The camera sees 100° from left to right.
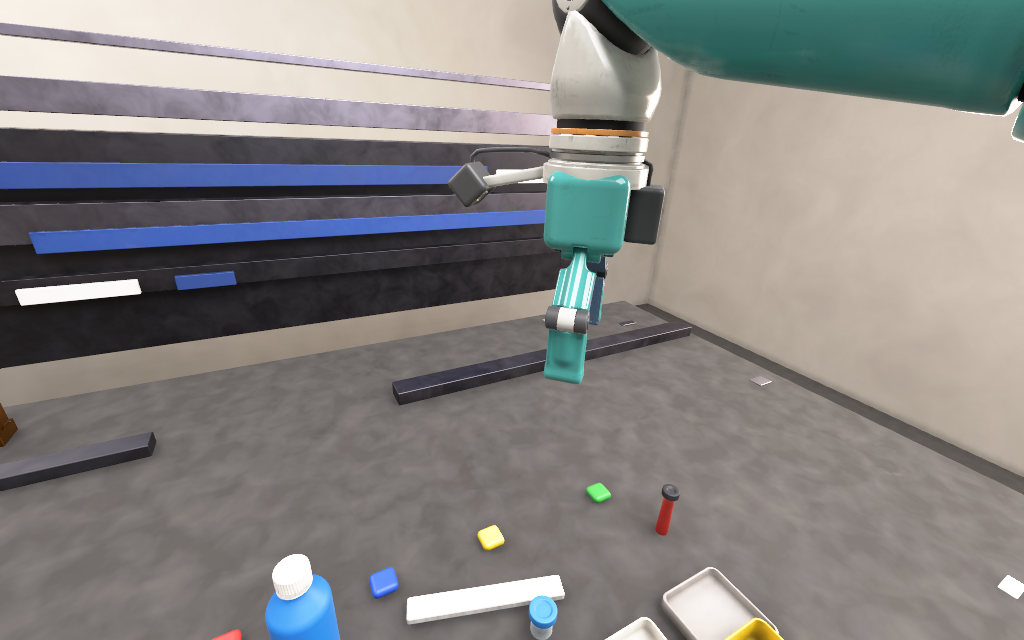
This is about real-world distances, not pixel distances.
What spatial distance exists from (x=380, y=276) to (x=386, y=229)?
156mm

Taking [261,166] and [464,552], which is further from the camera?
[261,166]

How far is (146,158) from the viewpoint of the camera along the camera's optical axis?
0.919 metres

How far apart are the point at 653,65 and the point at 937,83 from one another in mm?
148

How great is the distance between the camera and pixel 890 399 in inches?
90.62

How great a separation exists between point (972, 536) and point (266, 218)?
4.768 ft

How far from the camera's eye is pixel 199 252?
105.8 centimetres

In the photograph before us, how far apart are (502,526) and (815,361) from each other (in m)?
2.733

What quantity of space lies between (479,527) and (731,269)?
295.2 cm

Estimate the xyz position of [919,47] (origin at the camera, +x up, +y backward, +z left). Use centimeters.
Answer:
(9.1, -14.4, -13.6)

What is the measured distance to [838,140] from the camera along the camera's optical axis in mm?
2332

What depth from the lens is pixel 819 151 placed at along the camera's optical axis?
241.9 cm

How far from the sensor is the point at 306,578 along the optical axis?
355mm

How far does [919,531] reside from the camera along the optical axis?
61.8cm

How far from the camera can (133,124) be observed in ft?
5.974

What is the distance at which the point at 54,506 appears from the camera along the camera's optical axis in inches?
23.45

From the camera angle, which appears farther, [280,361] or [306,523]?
[280,361]

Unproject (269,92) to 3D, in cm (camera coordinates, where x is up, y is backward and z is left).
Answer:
(105.4, -199.6, 112.3)

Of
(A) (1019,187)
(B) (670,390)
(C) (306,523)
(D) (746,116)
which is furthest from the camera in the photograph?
(D) (746,116)

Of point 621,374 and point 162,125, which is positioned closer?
point 621,374

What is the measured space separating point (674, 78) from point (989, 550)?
3198 millimetres

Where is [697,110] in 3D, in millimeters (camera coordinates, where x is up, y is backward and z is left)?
(1484, -3051, -1314)

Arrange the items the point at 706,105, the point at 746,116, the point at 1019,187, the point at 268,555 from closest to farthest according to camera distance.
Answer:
the point at 268,555 → the point at 1019,187 → the point at 746,116 → the point at 706,105
